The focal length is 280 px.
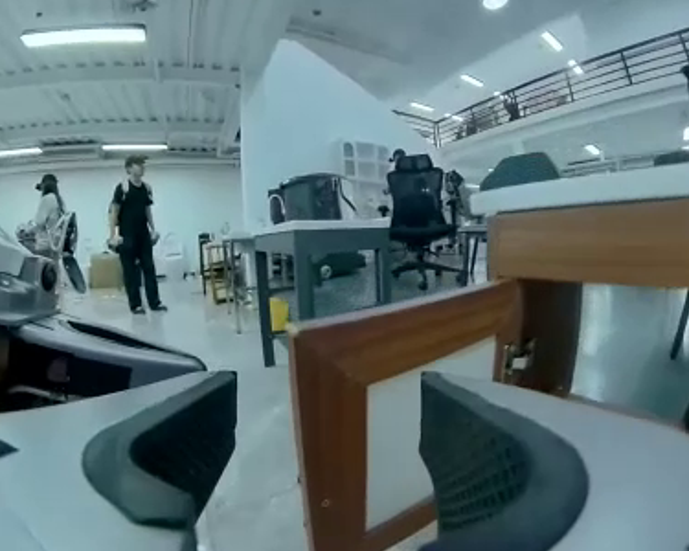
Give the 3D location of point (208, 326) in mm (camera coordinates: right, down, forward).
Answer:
(-1164, 458, 2265)

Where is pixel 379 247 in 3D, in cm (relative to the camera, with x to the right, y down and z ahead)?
(13.0, -10.5, 103.0)

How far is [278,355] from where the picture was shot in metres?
1.69

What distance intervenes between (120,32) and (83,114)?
257.9cm

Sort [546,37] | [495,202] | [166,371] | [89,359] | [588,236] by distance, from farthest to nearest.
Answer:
[546,37] → [495,202] → [588,236] → [166,371] → [89,359]

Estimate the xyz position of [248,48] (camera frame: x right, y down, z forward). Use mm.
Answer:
(-994, -2354, 2249)

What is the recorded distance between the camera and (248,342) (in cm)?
192.1

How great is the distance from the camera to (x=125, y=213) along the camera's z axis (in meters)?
2.39

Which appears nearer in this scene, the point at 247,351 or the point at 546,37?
the point at 247,351

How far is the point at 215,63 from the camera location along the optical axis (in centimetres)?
246.5

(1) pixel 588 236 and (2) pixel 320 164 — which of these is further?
(2) pixel 320 164

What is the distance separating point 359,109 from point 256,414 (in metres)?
4.33

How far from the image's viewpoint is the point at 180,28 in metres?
1.80

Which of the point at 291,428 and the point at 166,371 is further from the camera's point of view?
the point at 291,428

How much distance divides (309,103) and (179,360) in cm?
404.9

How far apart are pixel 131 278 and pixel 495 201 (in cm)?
331.5

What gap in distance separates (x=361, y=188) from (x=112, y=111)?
399.4 centimetres

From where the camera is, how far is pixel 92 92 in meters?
2.37

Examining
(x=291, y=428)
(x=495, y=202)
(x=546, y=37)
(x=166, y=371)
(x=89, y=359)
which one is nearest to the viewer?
(x=89, y=359)

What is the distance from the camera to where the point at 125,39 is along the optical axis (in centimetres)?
143.2

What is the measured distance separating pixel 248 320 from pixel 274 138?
214.6cm

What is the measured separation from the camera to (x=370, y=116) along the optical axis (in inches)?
160.10

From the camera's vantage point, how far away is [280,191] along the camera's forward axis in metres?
2.78
